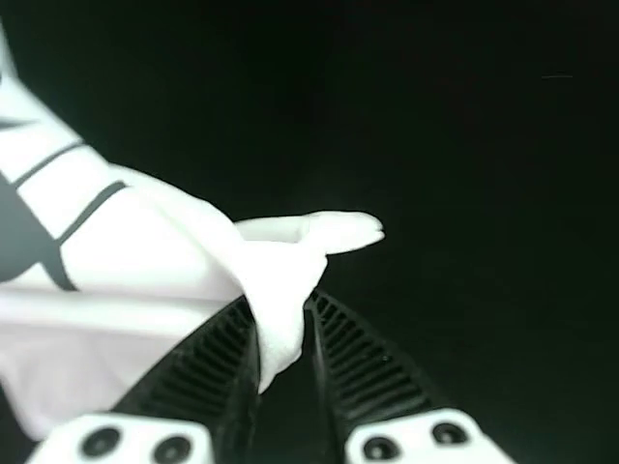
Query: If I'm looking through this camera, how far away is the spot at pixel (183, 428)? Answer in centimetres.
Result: About 7.5 cm.
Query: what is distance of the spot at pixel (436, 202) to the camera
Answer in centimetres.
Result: About 21.7 cm.
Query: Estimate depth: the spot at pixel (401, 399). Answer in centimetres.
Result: About 8.7 cm.
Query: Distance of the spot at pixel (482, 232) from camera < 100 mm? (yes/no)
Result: No.
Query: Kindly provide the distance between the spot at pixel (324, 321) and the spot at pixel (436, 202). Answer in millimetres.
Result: About 122 mm.
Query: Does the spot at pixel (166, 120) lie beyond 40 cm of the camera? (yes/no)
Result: No.
